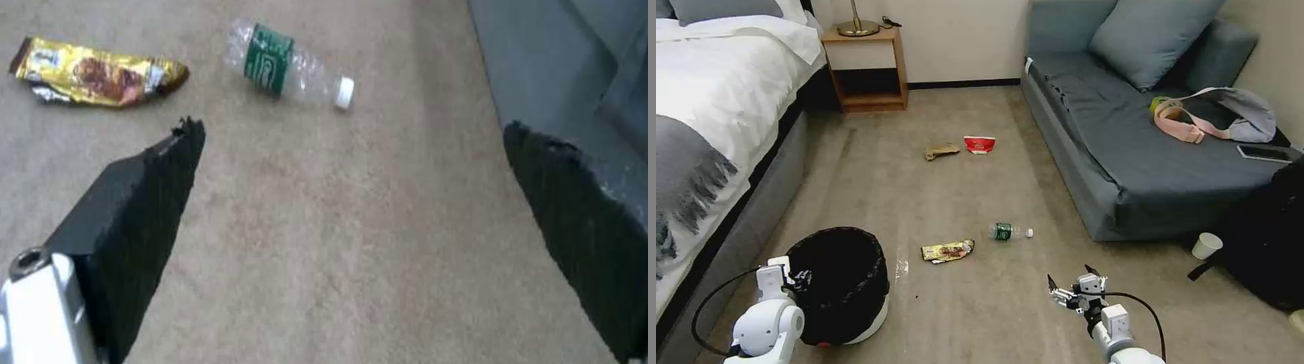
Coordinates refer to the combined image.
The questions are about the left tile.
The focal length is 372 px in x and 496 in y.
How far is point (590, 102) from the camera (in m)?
0.383
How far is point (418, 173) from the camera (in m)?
0.478
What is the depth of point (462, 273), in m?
0.403
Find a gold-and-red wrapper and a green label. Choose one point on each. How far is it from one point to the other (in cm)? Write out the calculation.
Gold-and-red wrapper: pixel (97, 76), depth ≈ 48.3 cm
Green label: pixel (284, 65), depth ≈ 48.4 cm
Difference across the image ≈ 24.5 cm
Depth difference = 48.4 - 48.3 = 0.1 cm
Straight-line distance = √(difference across the image² + depth difference²) = √(24.5² + 0.1²) = 24.5 cm
